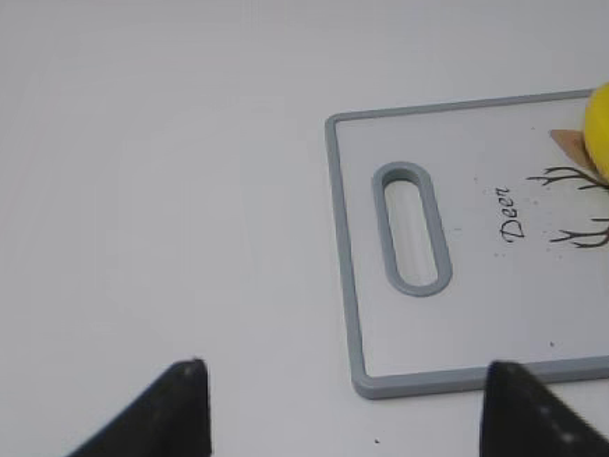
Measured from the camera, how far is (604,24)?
56.7 cm

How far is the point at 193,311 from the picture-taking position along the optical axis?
0.415 metres

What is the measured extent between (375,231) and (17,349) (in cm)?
22.5

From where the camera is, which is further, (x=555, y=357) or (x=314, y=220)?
(x=314, y=220)

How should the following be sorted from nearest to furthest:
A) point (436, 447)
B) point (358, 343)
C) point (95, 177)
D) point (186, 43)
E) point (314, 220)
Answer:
1. point (436, 447)
2. point (358, 343)
3. point (314, 220)
4. point (95, 177)
5. point (186, 43)

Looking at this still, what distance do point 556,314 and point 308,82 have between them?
0.270 meters

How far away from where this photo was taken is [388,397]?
14.50 inches

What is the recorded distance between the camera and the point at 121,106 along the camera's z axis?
1.793 ft

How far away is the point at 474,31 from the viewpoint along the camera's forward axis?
57.5cm

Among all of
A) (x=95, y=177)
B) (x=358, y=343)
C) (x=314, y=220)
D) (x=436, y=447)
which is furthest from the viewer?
(x=95, y=177)

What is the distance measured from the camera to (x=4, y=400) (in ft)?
1.270

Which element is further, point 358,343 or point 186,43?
point 186,43

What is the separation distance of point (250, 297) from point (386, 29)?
0.290m

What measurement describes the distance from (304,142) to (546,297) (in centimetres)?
20.6

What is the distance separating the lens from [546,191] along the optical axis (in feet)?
1.466

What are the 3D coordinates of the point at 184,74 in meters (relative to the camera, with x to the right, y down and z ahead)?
(-0.098, -0.126, 0.567)

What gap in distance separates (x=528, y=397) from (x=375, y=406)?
0.274m

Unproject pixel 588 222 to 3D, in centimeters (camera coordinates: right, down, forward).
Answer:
(18.0, -0.4, 42.7)

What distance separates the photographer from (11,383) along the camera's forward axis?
39.4cm

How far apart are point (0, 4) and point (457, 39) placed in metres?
0.424

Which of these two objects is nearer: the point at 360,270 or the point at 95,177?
the point at 360,270

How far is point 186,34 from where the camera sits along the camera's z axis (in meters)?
0.604

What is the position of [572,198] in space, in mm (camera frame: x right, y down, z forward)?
(175, -20, 441)
